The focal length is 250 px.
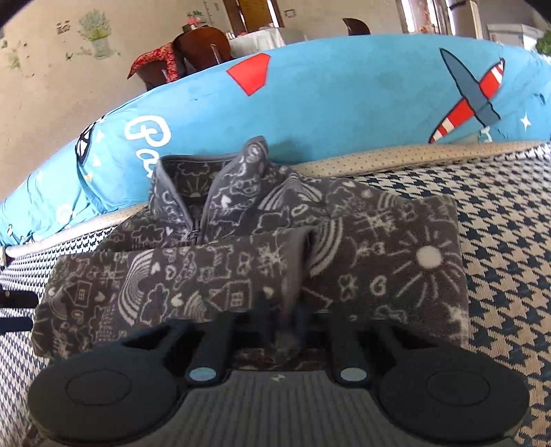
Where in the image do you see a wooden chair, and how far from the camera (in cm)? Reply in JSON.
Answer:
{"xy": [203, 47], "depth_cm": 104.6}

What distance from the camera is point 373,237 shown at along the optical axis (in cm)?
16.7

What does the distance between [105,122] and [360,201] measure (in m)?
0.42

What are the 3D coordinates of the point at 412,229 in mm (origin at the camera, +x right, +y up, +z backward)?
(90, 6, -155)

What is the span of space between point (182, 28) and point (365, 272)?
270.0 cm

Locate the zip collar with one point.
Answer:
(206, 192)

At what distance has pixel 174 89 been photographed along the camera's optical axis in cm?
29.9

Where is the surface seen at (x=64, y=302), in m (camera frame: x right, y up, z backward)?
(-0.224, -0.067, -0.194)

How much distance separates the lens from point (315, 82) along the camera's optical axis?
0.887 feet

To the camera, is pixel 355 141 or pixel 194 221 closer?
pixel 194 221

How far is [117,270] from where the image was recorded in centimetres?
21.8

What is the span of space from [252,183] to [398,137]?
197mm

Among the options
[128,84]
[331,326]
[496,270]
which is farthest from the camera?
[128,84]

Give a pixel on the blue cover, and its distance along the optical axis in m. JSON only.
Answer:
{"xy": [344, 100], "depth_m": 0.274}

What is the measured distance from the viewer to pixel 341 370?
2.25 inches

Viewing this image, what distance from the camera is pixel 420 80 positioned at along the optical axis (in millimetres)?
244

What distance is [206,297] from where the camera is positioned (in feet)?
0.60

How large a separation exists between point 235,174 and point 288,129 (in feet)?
0.36

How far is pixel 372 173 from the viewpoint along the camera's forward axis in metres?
0.28

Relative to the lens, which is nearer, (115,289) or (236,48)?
(115,289)
